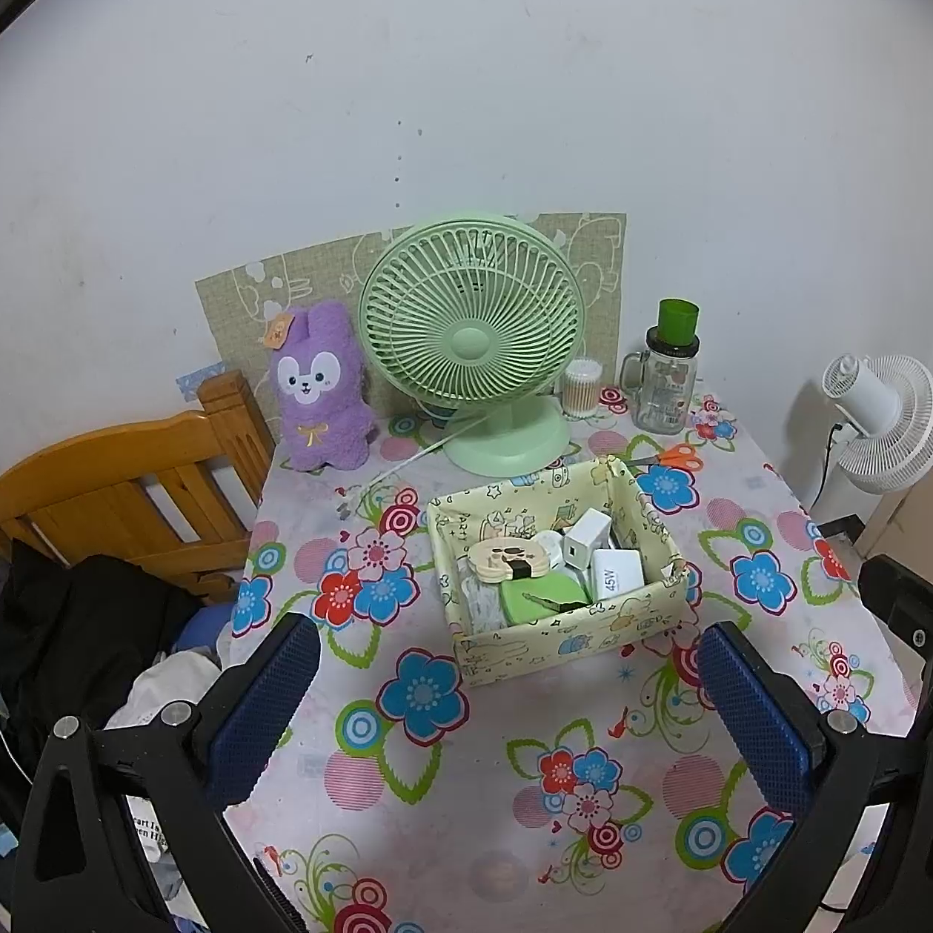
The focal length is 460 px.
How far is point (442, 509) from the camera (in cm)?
42.2
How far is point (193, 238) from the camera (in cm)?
42.3
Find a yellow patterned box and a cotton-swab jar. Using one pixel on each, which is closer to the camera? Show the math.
Yellow patterned box: at (567, 640), depth ≈ 34.6 cm
Cotton-swab jar: at (581, 387), depth ≈ 61.7 cm
Comparison: 34.6 < 61.7
Answer: yellow patterned box
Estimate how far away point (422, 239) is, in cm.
34.0
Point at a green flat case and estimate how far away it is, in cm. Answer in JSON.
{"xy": [539, 596], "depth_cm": 39.6}
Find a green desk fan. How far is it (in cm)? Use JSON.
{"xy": [474, 339], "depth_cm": 39.1}
